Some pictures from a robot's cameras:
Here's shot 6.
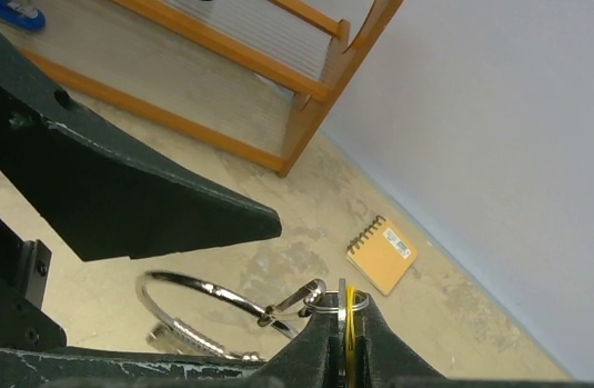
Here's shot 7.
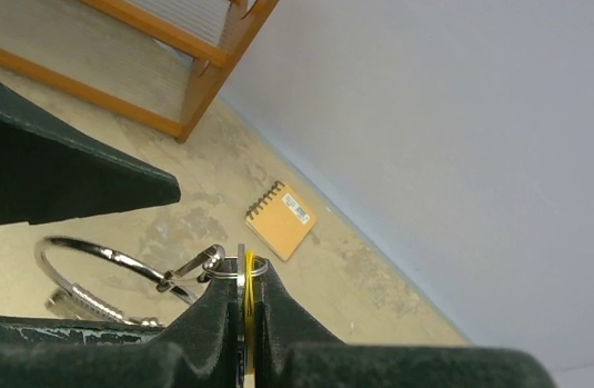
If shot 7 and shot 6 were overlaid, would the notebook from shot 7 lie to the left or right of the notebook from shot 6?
left
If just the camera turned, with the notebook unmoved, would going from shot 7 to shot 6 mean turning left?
yes
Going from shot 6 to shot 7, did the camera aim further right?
yes
